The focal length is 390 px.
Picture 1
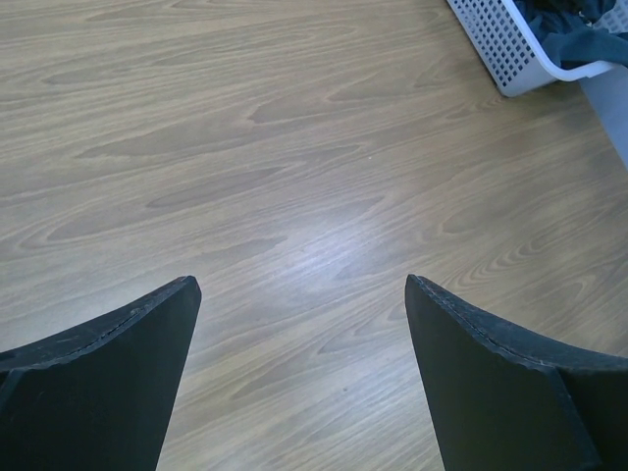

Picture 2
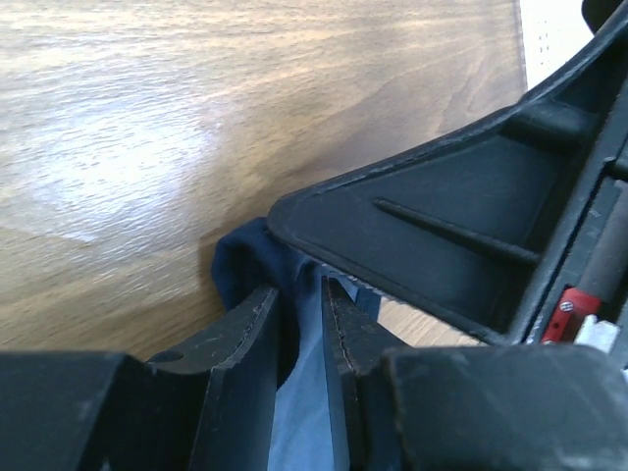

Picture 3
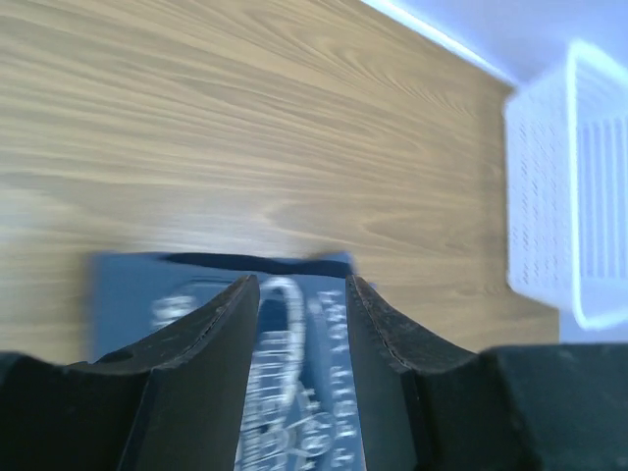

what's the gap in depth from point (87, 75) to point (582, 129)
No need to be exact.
Roughly 15 inches.
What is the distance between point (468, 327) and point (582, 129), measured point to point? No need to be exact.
Roughly 16 inches.
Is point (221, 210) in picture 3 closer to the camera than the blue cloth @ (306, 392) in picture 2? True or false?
False.
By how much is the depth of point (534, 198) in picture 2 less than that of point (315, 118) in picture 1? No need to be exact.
15 inches.
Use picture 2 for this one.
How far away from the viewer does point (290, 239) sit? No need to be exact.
Roughly 5 inches.
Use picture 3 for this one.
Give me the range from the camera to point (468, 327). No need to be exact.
Roughly 19 inches.
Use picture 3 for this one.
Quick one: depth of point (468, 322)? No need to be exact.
Roughly 19 inches.
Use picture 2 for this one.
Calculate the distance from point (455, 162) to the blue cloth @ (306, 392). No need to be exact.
Roughly 4 inches.
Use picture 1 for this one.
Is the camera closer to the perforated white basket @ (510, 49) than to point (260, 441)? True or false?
False.
